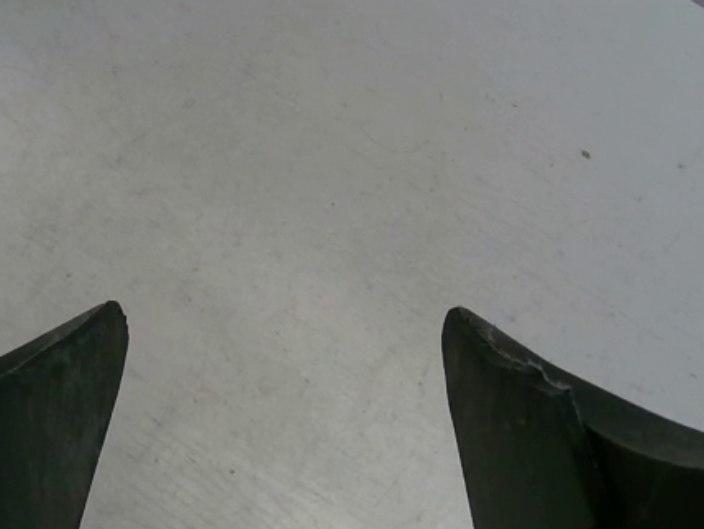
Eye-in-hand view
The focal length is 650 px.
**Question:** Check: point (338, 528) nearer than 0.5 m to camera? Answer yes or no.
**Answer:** Yes.

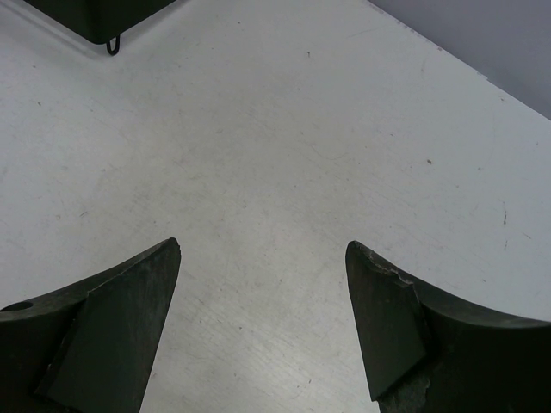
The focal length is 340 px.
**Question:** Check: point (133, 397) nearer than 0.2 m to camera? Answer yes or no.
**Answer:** Yes.

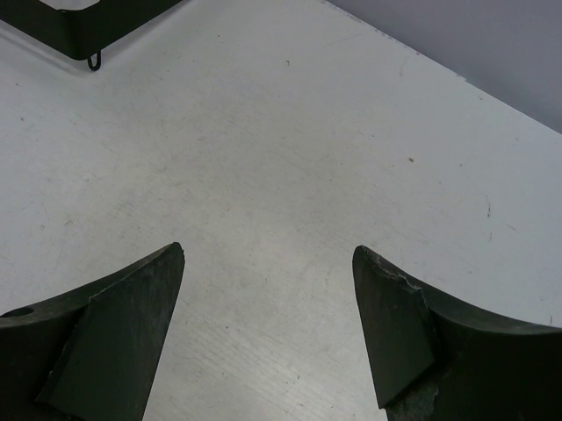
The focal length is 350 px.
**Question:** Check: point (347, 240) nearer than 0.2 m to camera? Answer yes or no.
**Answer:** No.

